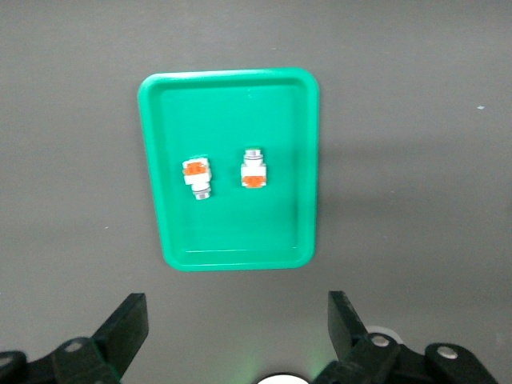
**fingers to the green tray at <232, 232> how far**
0.397 m

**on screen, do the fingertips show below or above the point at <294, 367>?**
above

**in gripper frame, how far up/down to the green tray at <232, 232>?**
down by 0.039 m

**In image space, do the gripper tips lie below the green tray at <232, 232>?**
yes

